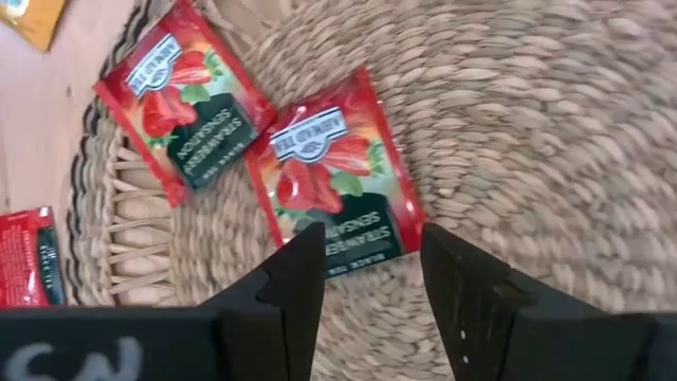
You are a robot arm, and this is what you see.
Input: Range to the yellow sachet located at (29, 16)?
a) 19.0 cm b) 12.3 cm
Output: a
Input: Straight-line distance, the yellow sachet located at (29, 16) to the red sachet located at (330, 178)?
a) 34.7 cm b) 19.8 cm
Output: b
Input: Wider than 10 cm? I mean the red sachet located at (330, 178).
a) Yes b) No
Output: b
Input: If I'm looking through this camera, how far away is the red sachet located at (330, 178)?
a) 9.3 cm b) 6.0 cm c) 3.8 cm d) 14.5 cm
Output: d
